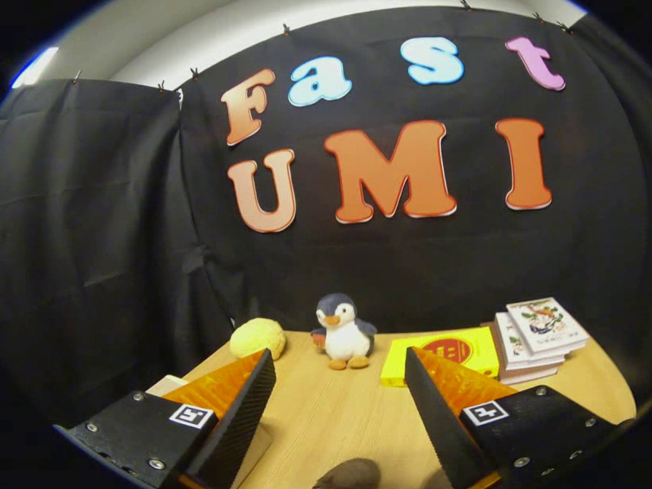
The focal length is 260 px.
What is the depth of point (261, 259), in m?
1.015
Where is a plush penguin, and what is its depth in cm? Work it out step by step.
Position in the image: (343, 335)
Opposite edges: (321, 328), (373, 338)
Apparent size = sqrt((373 - 321)**2 + (338 - 328)**2) = 53 px
True size ~ 13.8 cm
Distance from the camera = focal length * true size / apparent size = 260 * 13.8 / 53 = 67.7 cm
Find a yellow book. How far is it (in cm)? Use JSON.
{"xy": [463, 345], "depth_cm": 52.0}
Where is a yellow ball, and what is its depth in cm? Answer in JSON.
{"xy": [258, 335], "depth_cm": 66.4}
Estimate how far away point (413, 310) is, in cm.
81.9
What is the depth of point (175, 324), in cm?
98.8
